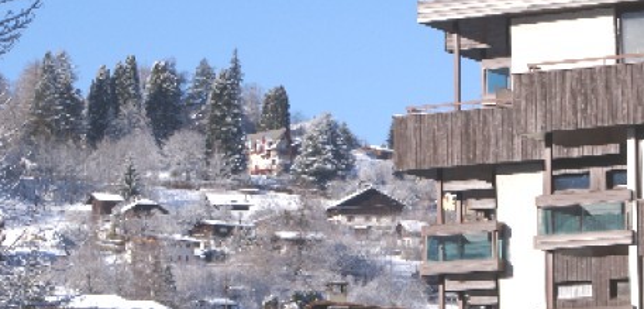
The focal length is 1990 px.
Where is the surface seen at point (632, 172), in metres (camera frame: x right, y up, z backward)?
(8.99, -0.53, -57.28)

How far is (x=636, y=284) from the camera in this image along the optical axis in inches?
2239

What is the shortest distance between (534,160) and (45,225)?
1666 centimetres

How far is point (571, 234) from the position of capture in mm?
56795

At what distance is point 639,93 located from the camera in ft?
185

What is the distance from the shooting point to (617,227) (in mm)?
56430

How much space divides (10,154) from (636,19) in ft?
87.0

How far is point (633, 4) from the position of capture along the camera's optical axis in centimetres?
6171

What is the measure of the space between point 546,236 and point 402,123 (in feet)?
25.3

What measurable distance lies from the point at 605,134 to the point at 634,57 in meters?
2.52

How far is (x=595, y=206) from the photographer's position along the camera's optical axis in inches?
2240

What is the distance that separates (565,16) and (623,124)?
705 cm

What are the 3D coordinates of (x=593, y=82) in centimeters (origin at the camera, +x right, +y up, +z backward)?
(786, 209, -5720)

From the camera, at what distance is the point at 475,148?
61933 mm

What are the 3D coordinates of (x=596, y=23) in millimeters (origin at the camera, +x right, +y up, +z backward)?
(8591, 4109, -61926)

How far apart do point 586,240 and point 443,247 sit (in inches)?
216

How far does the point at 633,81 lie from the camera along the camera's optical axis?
56.5 m

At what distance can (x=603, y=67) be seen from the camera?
56.8 meters
